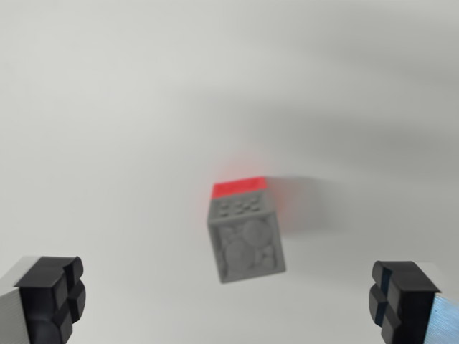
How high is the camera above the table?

0.359 metres

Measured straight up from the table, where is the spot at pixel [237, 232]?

0.101 metres

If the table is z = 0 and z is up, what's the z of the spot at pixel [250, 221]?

0.102 metres

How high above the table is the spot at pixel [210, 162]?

0.000 metres

